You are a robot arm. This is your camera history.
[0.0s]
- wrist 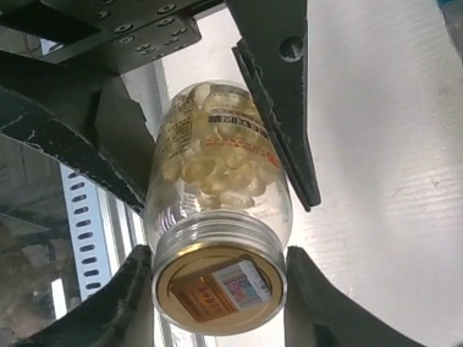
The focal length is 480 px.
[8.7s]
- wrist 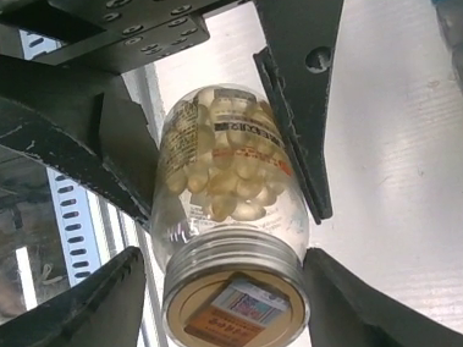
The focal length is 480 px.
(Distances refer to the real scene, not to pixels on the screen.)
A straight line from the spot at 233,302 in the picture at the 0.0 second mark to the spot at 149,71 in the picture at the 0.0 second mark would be 28.8 cm long.
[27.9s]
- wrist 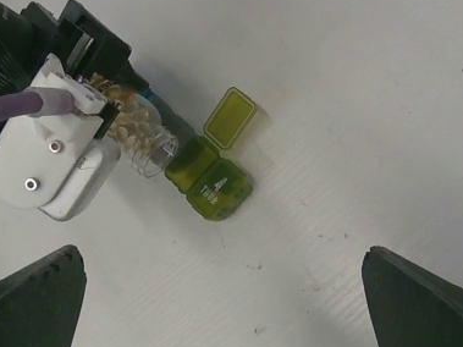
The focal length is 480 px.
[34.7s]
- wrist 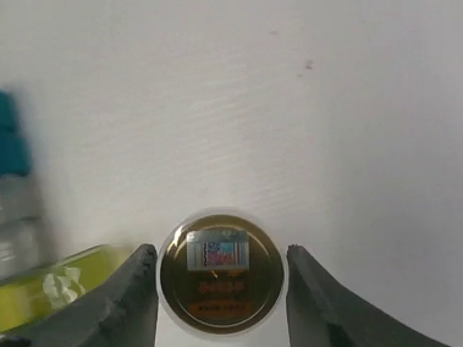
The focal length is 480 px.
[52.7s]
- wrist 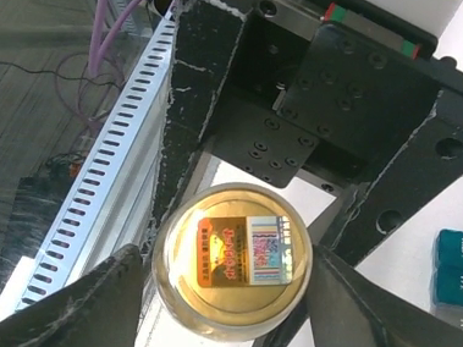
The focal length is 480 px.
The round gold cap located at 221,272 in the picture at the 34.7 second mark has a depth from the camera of 13.7 cm.
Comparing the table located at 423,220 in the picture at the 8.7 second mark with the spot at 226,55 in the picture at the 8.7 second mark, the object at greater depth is the spot at 226,55 in the picture at the 8.7 second mark.
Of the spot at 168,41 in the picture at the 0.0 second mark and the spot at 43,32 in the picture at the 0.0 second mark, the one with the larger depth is the spot at 168,41 in the picture at the 0.0 second mark.
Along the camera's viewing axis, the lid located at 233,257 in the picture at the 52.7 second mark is 12.2 cm out.
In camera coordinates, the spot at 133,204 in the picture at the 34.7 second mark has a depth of 27.6 cm.
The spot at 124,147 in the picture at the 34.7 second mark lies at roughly 28.1 cm from the camera.
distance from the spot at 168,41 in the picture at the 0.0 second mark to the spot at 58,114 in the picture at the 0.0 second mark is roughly 6.0 cm
